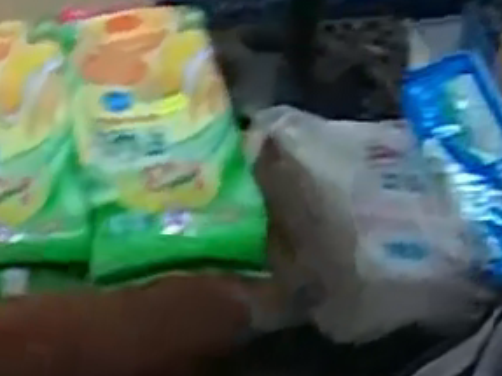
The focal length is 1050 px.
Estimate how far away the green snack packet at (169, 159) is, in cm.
71.1
